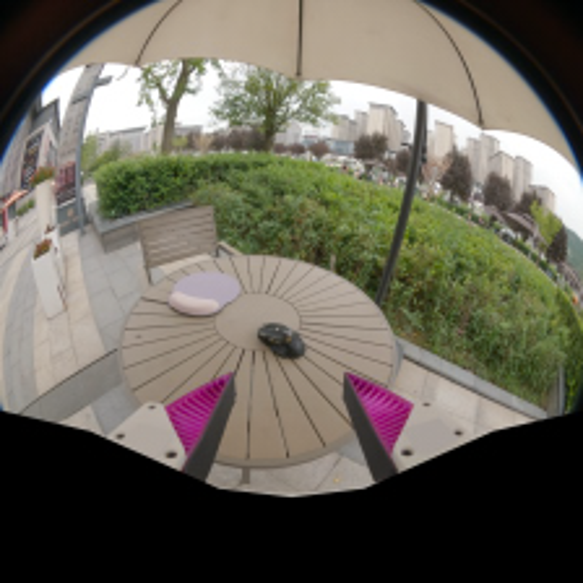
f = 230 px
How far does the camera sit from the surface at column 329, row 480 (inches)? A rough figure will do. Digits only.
34
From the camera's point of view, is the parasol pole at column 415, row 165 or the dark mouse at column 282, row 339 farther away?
parasol pole
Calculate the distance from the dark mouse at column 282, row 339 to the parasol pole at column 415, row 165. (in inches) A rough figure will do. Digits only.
39
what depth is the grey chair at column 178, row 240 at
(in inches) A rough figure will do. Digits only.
47
